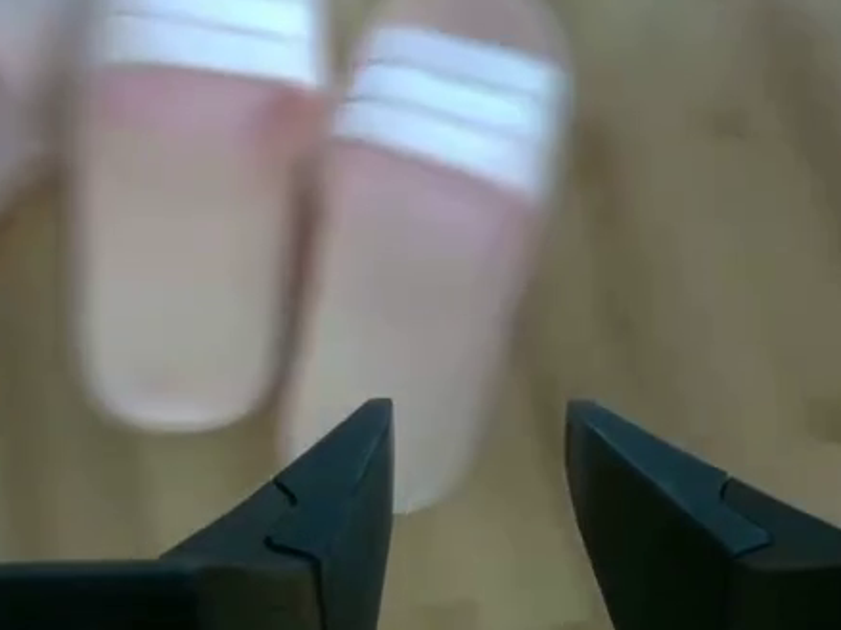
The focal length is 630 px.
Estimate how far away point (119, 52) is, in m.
0.220
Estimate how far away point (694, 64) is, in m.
0.307
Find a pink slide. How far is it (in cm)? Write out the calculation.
Position in the image: (202, 104)
Endpoints: (75, 185), (293, 211)
Size in the image = √((293 − 75)² + (211 − 185)²) = 220 px
True size ≈ 9.0 cm
Distance = focal length × true size ÷ size in the image = 630 × 9.0 ÷ 220 = 25.8 cm
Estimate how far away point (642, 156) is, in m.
0.300
